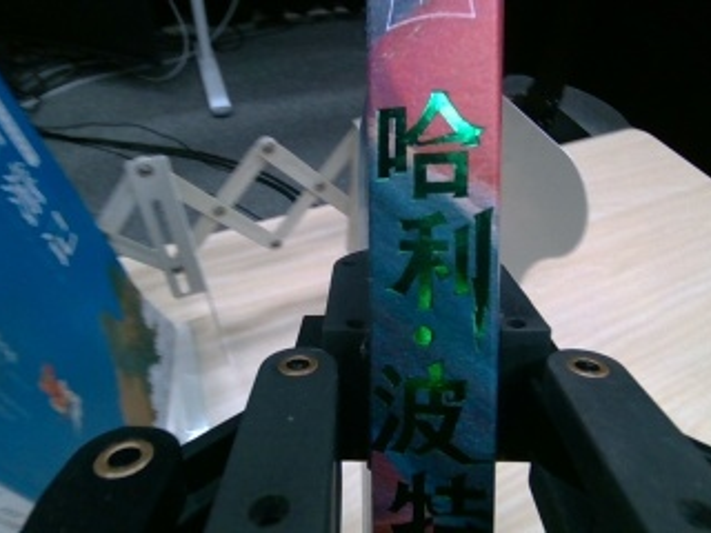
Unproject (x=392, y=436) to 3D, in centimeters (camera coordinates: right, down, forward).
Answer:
(0.6, 2.6, 7.2)

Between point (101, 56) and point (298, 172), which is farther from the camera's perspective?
point (101, 56)

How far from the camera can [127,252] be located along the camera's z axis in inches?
13.34

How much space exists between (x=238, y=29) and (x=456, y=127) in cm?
230.8

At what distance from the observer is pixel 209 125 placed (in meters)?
1.634

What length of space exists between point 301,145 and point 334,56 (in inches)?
24.47

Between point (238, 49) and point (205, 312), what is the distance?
6.092 ft

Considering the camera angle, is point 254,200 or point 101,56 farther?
point 101,56

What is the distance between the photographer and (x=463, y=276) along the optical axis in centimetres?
6.9

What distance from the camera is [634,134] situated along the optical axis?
2.046ft

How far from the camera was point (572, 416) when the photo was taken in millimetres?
64

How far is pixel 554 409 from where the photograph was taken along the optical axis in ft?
0.227

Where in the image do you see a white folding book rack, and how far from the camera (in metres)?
[225, 194], 0.338 metres

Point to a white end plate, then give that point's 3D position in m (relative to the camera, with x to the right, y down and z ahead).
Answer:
(545, 189), at (0.128, -0.051, 0.319)

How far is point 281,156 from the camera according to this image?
1.085 ft

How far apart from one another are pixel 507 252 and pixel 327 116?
1.434m

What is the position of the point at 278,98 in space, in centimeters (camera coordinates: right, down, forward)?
(-27.7, -61.0, 176.1)

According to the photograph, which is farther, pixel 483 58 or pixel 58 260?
pixel 58 260

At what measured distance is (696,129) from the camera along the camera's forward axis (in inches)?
47.54
